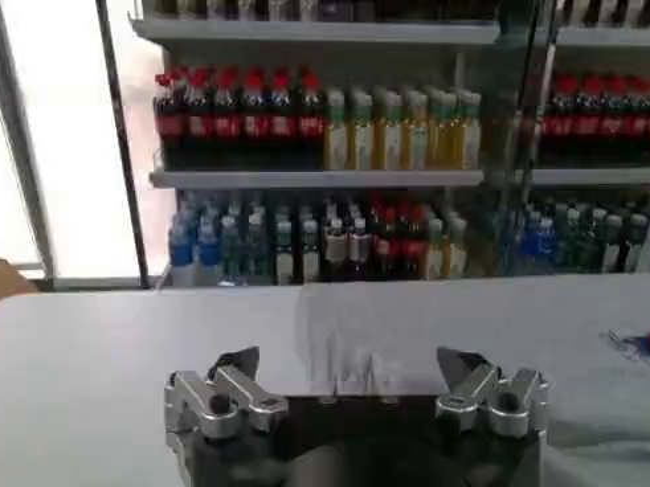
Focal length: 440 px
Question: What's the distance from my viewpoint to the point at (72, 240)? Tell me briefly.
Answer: From where the picture was taken, the point at (72, 240) is about 72.4 inches away.

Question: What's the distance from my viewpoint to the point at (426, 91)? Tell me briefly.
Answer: From where the picture was taken, the point at (426, 91) is about 48.2 inches away.

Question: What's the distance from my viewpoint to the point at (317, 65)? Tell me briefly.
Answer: From where the picture was taken, the point at (317, 65) is about 55.0 inches away.

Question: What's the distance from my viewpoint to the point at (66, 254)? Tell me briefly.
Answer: From where the picture was taken, the point at (66, 254) is about 73.2 inches away.

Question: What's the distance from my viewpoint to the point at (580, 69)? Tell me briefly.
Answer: From where the picture was taken, the point at (580, 69) is about 57.3 inches away.

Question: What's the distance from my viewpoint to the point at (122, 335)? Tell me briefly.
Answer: From where the picture was taken, the point at (122, 335) is about 14.4 inches away.

